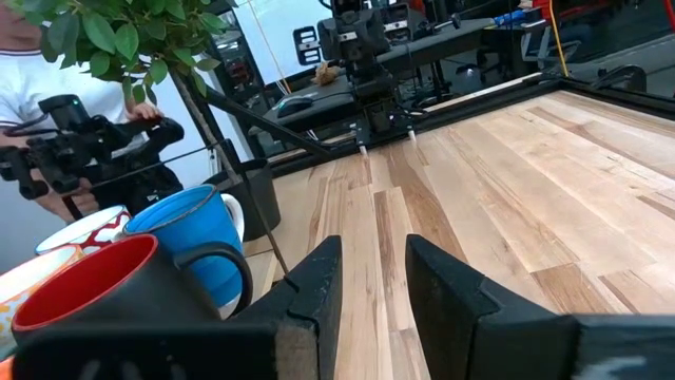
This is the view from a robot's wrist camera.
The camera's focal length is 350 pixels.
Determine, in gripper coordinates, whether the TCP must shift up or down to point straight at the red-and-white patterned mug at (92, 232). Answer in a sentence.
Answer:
For pointing at the red-and-white patterned mug at (92, 232), the required vertical shift in the tool frame is down.
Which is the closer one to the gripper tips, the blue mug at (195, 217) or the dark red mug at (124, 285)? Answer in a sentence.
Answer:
Between the blue mug at (195, 217) and the dark red mug at (124, 285), my fingertips are closest to the dark red mug.
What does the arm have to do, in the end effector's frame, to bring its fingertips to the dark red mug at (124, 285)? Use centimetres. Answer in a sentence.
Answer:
The fingertips will meet the dark red mug at (124, 285) after a gripper-frame move of 13.6 cm to the left, 6.4 cm down and 6.8 cm forward.
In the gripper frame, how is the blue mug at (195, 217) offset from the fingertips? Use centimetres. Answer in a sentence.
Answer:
The hand-frame displacement from the fingertips to the blue mug at (195, 217) is 13.7 cm to the left, 6.9 cm down and 16.9 cm forward.
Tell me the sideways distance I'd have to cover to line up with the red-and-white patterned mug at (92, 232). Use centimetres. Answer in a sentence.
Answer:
To be in line with the red-and-white patterned mug at (92, 232), the fingertips should slide 25.5 cm to the left.
